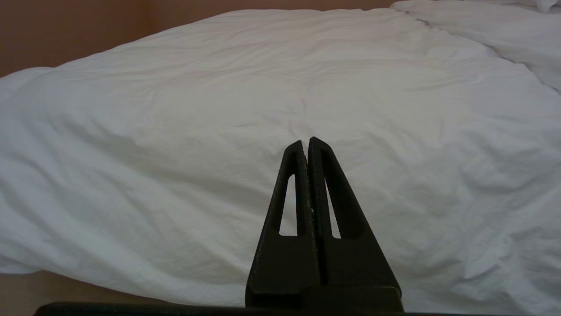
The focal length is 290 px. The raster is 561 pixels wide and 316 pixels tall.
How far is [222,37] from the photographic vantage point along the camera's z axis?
1.002 meters

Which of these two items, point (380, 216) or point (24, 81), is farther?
point (24, 81)

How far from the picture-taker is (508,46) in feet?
2.182

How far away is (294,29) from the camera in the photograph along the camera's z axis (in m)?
1.069

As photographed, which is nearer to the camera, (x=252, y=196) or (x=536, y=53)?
(x=252, y=196)

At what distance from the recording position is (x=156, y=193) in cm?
49.0

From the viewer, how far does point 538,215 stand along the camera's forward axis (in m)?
0.415

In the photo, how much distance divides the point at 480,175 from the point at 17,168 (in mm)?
760

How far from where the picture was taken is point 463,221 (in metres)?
0.414

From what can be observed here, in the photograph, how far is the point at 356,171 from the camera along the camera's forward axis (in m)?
0.429

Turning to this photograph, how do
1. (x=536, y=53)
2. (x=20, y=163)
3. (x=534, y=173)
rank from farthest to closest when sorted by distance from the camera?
(x=536, y=53) → (x=20, y=163) → (x=534, y=173)

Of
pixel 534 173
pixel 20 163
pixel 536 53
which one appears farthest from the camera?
pixel 536 53

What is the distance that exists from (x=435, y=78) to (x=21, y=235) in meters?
0.764

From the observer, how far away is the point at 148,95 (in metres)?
0.532

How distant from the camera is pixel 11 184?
0.479 m

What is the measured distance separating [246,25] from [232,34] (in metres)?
0.186

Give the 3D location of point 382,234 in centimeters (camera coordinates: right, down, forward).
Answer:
(14.5, 10.8, 41.9)

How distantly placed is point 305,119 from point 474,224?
0.296m

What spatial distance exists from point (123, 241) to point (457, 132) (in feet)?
1.826

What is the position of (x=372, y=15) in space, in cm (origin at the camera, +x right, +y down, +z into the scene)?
(45.0, -73.3, 143.4)

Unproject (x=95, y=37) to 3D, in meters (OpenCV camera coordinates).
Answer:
(-1.258, -0.825, 1.885)

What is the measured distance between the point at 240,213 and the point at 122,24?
2.278 m
